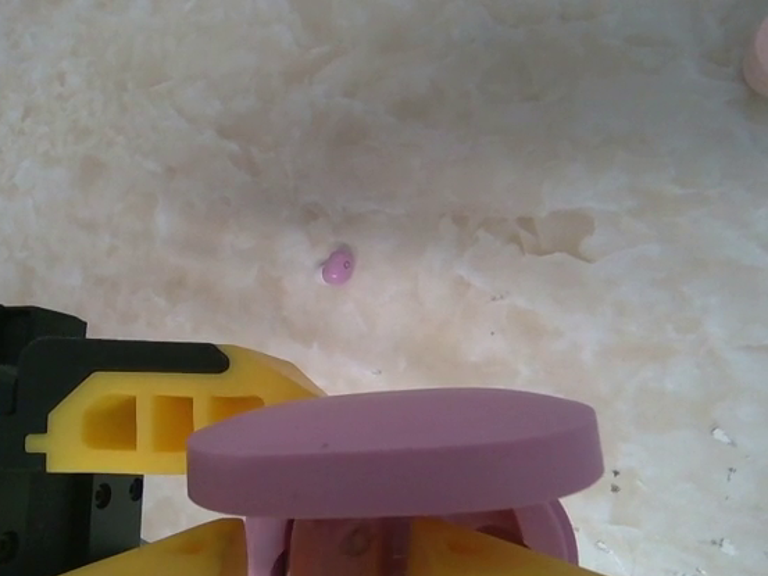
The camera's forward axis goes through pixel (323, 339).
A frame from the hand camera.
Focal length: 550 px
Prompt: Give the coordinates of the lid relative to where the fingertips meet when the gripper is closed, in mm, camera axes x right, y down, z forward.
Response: (7, -22, -30)

